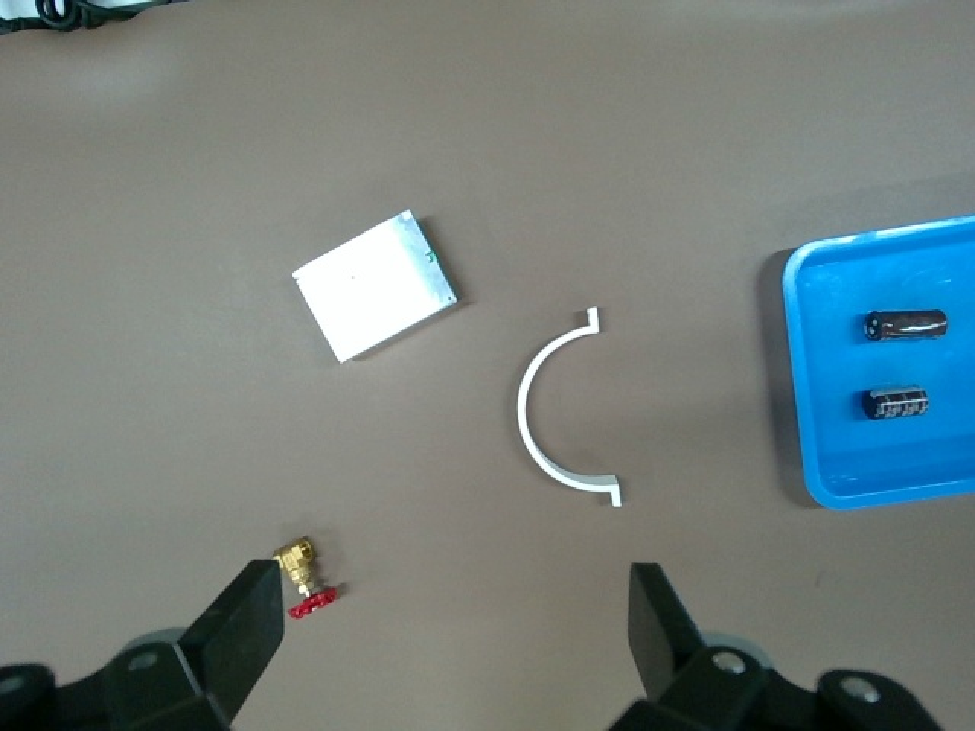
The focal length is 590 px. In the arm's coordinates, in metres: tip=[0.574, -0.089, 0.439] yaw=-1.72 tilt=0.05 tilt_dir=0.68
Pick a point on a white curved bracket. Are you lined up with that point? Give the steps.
White curved bracket: pixel (594, 483)
Where the gripper would land: (500, 409)
Error right in the image ~ 0.093 m
Error up in the image ~ -0.075 m
Image right, in the arm's axes = (cos(yaw), sin(yaw)) = (cos(-1.72), sin(-1.72)) = (-0.149, -0.989)
Image up, in the arm's axes = (-sin(yaw), cos(yaw)) = (0.989, -0.149)
Move = error right * image right + error up * image up = 0.093 * (-0.149, -0.989) + (-0.075) * (0.989, -0.149) = (-0.088, -0.081) m
Goal = tip + move = (0.574, -0.089) + (-0.088, -0.081) = (0.486, -0.170) m
Length of the move = sqrt((-0.088)**2 + (-0.081)**2) = 0.120 m
Lined up (within 0.02 m)? 0.120 >= 0.02, so no
